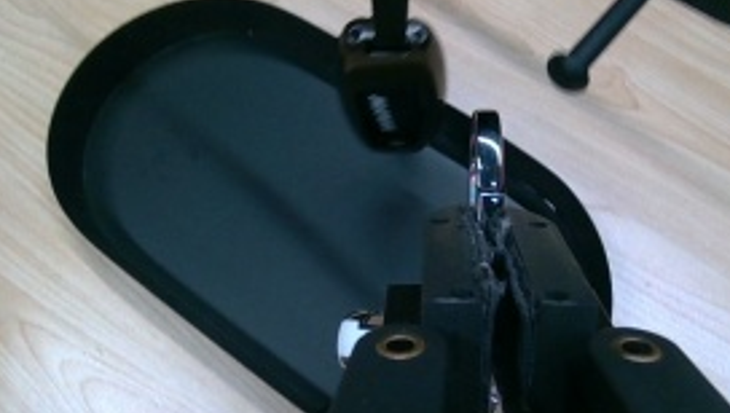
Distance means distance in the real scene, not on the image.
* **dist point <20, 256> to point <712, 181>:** 36.0 cm
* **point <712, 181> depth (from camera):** 28.7 cm
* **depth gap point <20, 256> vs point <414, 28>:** 11.1 cm
